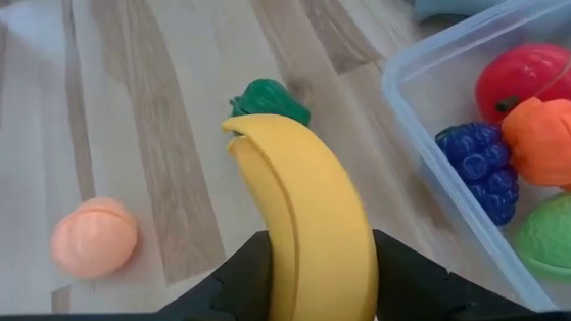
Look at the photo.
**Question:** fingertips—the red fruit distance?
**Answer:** 187 mm

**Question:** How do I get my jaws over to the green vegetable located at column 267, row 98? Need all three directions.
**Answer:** 25 mm to the left, 32 mm up, 140 mm forward

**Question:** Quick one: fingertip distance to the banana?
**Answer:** 25 mm

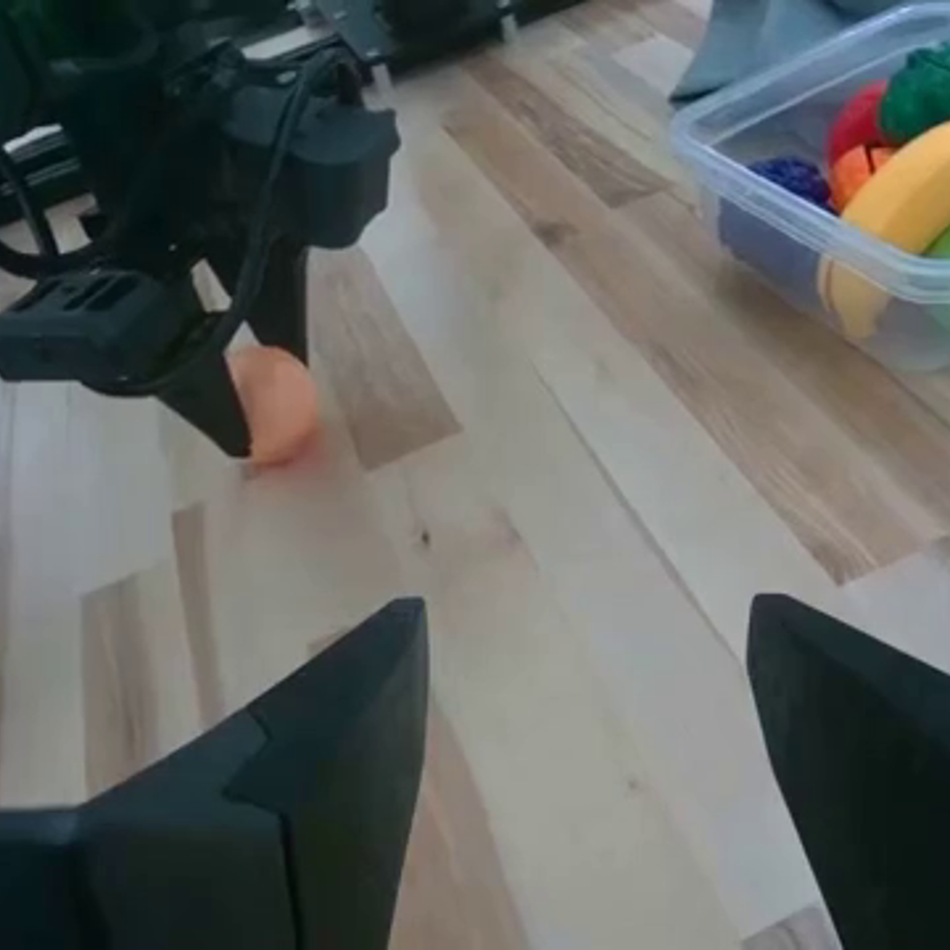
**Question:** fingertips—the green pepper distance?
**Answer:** 332 mm

